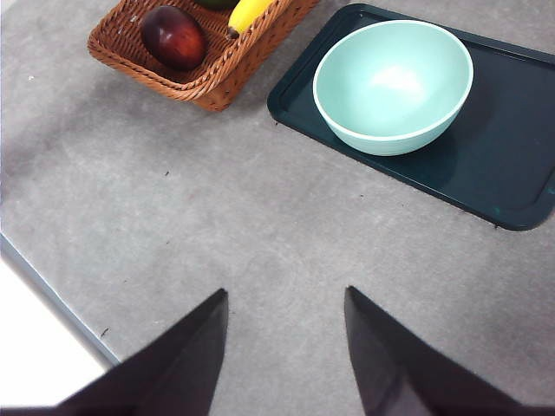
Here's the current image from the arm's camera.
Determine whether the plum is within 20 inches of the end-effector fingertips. yes
